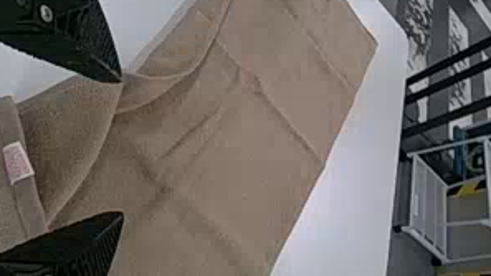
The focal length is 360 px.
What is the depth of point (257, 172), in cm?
45.1
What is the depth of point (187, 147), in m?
0.401
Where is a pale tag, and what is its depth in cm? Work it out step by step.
Pixel: (19, 162)
Edge pixels: (9, 143), (22, 179)
Apparent size = √((22 - 9)² + (179 - 143)²) = 38 px
Actual size ≈ 3.2 cm
Distance from the camera = focal length × actual size / apparent size = 360 × 3.2 / 38 = 30.3 cm
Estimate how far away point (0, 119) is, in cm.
29.5
